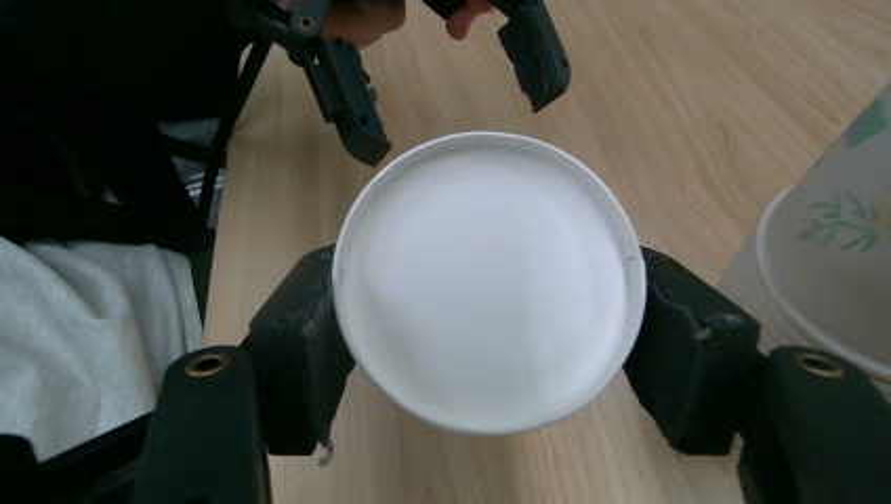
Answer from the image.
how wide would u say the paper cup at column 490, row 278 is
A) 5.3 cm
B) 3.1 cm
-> A
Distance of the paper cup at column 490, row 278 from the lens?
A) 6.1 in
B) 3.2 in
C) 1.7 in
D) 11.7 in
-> B
